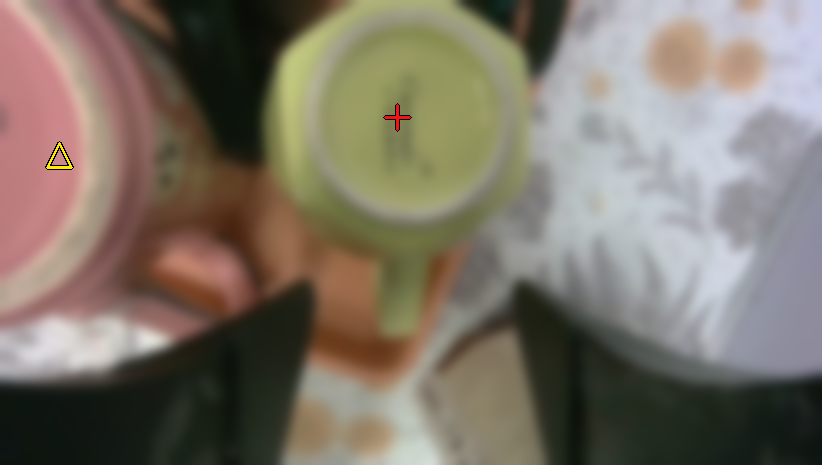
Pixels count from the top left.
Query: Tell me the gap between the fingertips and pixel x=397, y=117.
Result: 7.1 centimeters.
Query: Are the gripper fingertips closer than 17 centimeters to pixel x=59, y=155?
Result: Yes.
